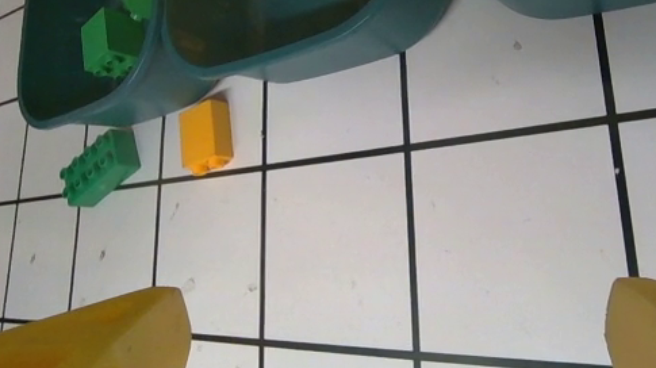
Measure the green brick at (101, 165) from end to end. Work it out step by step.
True size ≈ 6.6 cm
Opposite edges: (64, 197), (134, 139)
Apparent size = √((134 - 64)² + (197 - 139)²) = 91 px
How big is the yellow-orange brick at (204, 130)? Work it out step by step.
True size ≈ 4.6 cm
Opposite edges: (202, 100), (208, 172)
Apparent size = √((208 - 202)² + (172 - 100)²) = 72 px
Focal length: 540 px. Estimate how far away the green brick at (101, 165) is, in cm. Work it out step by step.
Depth = focal length × true size / apparent size = 540 × 6.6 / 91 = 39.2 cm
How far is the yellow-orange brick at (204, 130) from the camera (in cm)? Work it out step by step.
Depth = focal length × true size / apparent size = 540 × 4.6 / 72 = 34.5 cm
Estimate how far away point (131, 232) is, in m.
0.383
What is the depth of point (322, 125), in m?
0.309
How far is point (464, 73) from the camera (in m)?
0.267
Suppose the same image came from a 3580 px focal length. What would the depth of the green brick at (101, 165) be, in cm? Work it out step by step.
Depth = focal length × true size / apparent size = 3580 × 6.6 / 91 = 259.6 cm
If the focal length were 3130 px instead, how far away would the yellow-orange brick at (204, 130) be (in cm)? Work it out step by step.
Depth = focal length × true size / apparent size = 3130 × 4.6 / 72 = 200.0 cm
